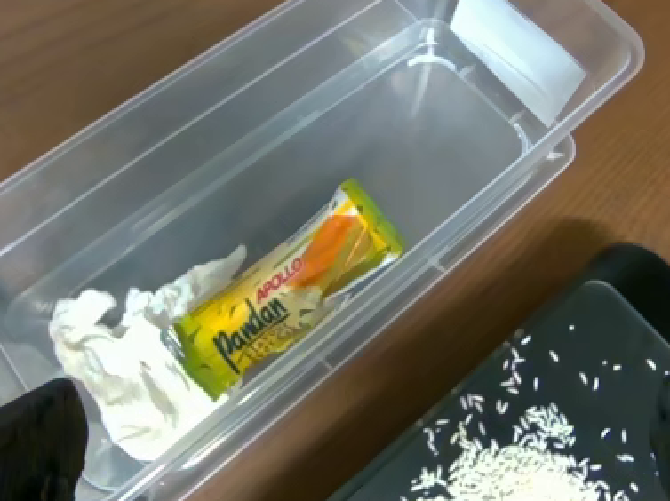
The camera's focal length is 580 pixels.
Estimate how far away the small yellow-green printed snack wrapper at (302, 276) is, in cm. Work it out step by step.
Actual span ≈ 13.1 cm
Opposite edges: (187, 372), (379, 213)
Span in the image = √((379 − 187)² + (372 − 213)²) = 249 px
Distance from the camera = focal length × actual span / span in the image = 580 × 13.1 / 249 = 30.5 cm
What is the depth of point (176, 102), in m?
0.265
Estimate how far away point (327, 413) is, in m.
0.302
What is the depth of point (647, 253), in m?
0.300
